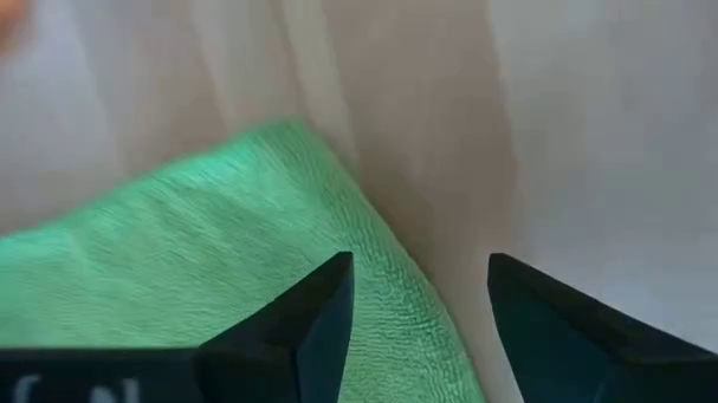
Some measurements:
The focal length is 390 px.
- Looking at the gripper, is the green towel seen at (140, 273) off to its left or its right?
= left
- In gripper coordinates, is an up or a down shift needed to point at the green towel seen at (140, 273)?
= down
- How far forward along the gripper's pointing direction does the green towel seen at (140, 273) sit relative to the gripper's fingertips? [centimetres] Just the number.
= 3.9
